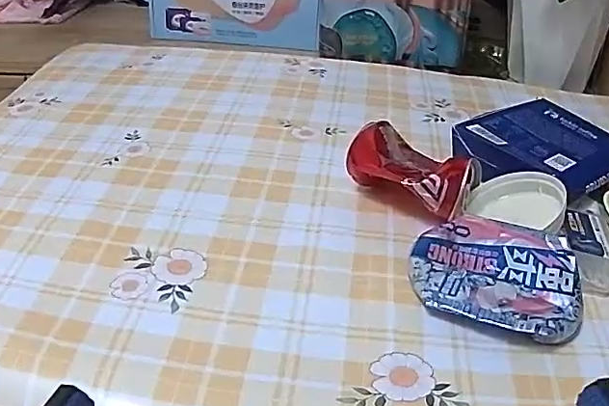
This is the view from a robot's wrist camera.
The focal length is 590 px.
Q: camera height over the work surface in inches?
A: 10.7 inches
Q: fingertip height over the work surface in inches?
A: 6.7 inches
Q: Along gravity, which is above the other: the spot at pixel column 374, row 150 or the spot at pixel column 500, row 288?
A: the spot at pixel column 374, row 150
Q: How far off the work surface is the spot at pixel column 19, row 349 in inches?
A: 0.0 inches
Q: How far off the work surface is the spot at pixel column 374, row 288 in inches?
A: 0.0 inches
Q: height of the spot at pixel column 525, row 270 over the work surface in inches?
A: 1.1 inches
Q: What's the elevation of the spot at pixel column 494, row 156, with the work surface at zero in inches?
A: 1.3 inches
